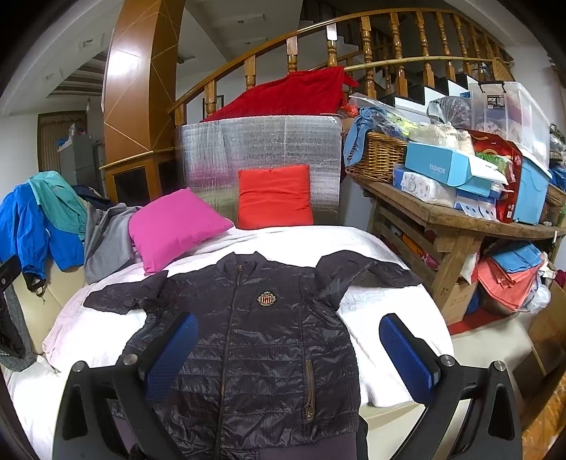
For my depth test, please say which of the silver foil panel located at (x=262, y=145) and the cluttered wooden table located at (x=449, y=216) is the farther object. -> silver foil panel
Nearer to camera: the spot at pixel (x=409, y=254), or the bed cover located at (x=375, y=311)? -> bed cover located at (x=375, y=311)
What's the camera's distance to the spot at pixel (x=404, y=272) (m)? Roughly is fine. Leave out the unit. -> 0.64
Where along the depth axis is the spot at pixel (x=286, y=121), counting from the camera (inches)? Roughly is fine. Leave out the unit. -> 43
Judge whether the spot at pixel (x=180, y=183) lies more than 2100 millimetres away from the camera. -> nope
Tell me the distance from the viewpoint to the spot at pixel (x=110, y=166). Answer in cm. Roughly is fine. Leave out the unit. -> 95
